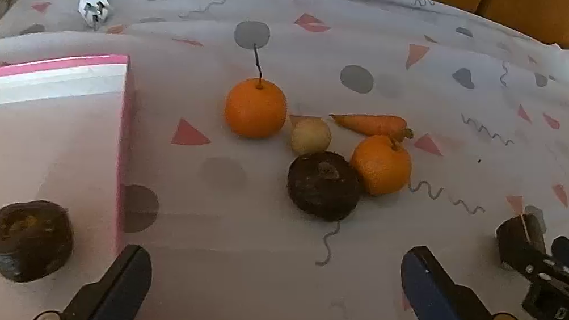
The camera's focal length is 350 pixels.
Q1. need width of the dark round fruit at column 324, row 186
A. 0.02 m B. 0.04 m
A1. B

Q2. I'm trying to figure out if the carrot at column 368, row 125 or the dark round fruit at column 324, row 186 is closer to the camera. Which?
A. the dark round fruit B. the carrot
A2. A

